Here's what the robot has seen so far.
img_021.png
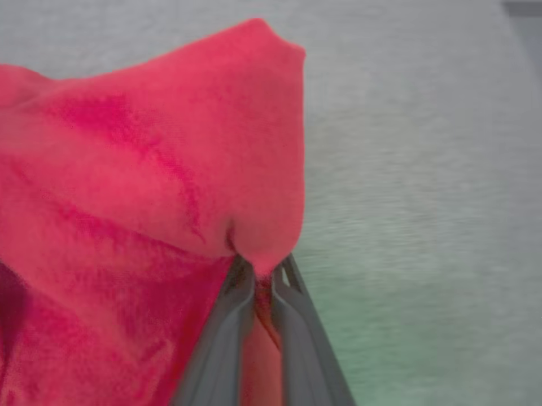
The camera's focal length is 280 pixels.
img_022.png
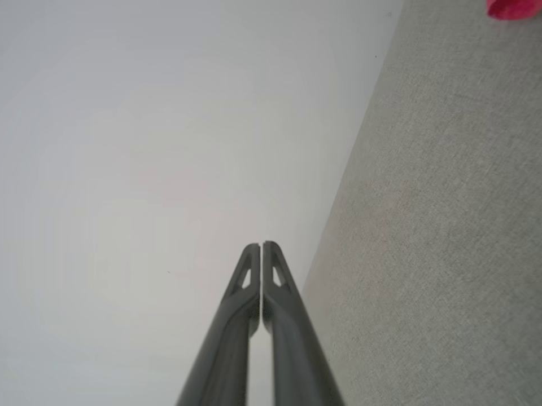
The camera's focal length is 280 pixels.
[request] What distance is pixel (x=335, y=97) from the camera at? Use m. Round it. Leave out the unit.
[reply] 0.55
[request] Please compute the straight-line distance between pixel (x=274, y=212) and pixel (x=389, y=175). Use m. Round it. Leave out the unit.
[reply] 0.40
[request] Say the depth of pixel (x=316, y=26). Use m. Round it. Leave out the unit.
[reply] 0.49
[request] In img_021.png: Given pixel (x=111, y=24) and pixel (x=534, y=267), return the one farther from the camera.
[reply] pixel (x=111, y=24)
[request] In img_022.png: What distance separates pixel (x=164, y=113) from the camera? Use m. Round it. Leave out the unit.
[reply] 0.53
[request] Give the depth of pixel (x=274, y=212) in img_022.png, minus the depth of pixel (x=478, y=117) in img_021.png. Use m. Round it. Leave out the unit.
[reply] 0.50
